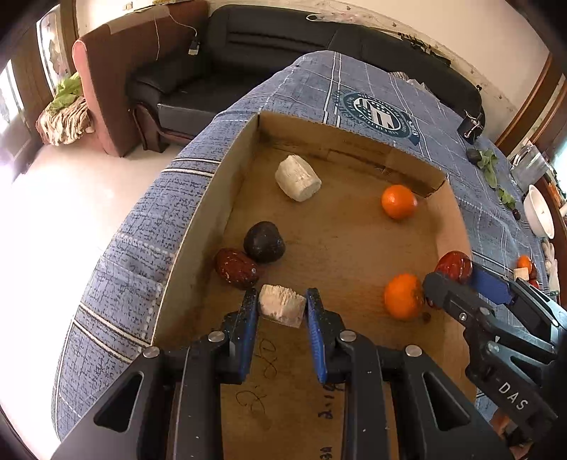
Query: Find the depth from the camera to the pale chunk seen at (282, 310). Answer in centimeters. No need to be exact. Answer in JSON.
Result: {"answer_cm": 10}
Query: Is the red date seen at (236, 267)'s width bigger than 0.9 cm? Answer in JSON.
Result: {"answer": true}
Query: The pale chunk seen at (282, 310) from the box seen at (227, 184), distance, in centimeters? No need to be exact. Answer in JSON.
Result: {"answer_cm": 9}
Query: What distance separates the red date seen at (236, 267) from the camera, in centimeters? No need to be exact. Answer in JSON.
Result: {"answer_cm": 12}
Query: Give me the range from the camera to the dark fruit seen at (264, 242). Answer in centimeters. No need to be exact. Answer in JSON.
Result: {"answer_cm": 13}
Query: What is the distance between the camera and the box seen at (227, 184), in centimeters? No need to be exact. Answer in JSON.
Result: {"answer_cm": 14}
